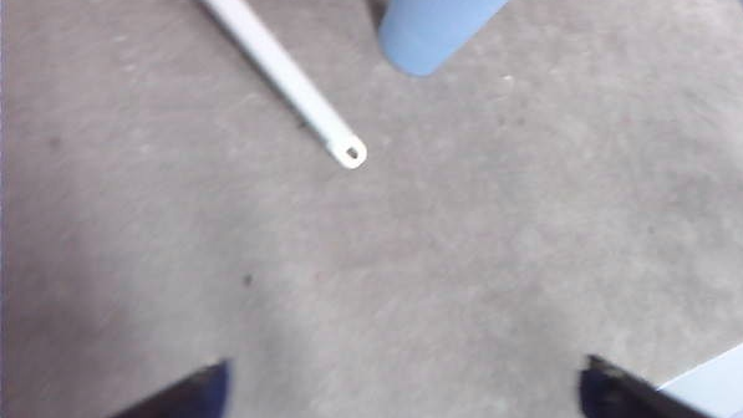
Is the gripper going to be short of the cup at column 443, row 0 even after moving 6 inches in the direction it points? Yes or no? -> yes
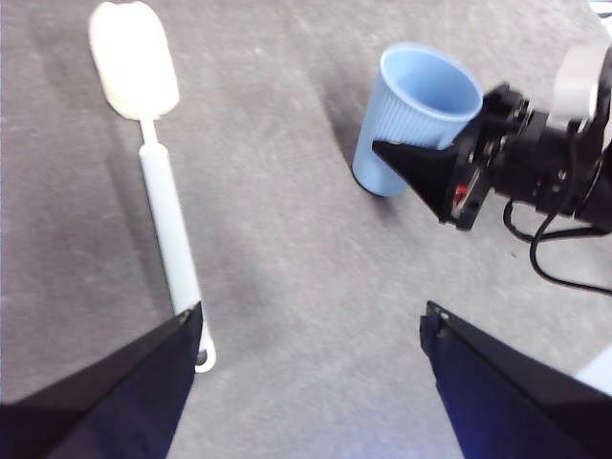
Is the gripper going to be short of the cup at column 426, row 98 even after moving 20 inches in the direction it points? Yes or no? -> no
